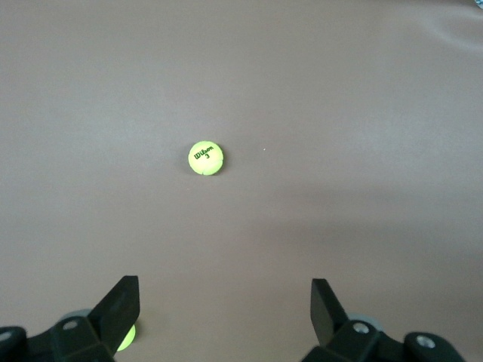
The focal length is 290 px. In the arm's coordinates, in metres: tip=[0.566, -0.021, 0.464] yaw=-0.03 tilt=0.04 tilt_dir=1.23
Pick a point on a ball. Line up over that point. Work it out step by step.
Ball: pixel (205, 157)
Where the gripper would land: (236, 202)
Gap right in the image ≈ -0.057 m
Gap up in the image ≈ 0.093 m
Image right, in the arm's axes = (cos(yaw), sin(yaw)) = (cos(-0.03), sin(-0.03)) = (1.000, -0.030)
Image up, in the arm's axes = (-sin(yaw), cos(yaw)) = (0.030, 1.000)
Move = gap right × image right + gap up × image up = -0.057 × (1.000, -0.030) + 0.093 × (0.030, 1.000) = (-0.054, 0.095) m
Target = tip + move = (0.566, -0.021) + (-0.054, 0.095) = (0.512, 0.074) m
Length of the move = √((-0.054)² + 0.095²) = 0.109 m
Already lined up (within 0.02 m)? 0.109 ≥ 0.02, so no
